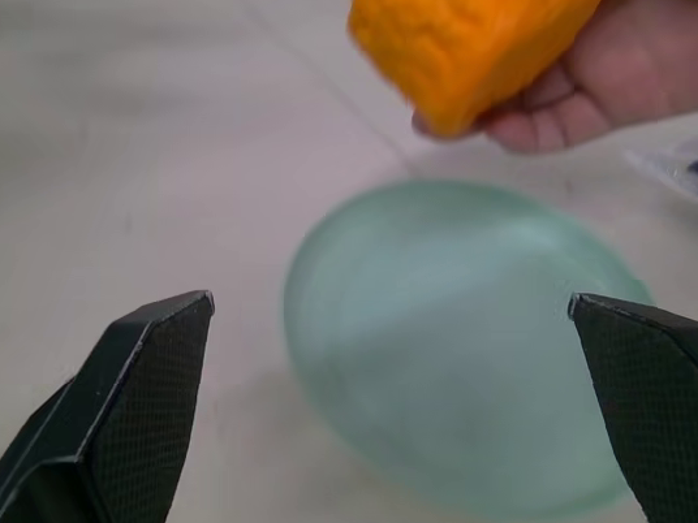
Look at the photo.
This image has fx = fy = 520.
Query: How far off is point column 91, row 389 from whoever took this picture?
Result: 62 mm
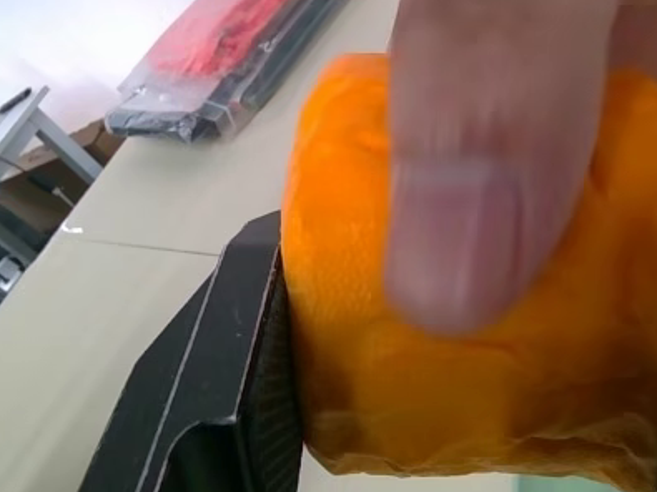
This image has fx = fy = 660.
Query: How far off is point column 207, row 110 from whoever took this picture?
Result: 604 mm
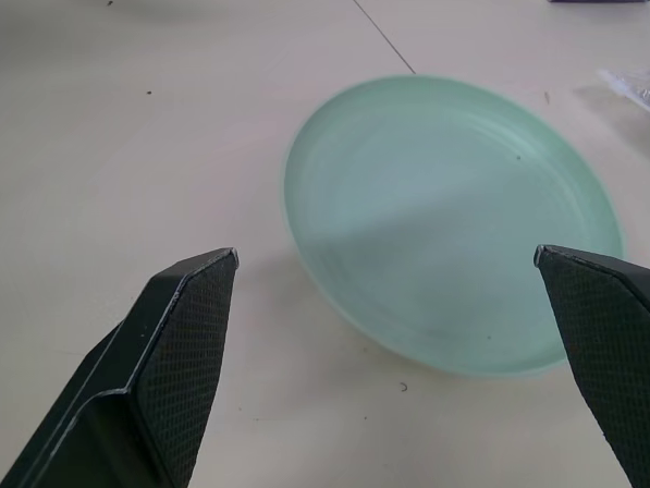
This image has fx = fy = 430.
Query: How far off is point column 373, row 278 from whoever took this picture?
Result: 233 mm
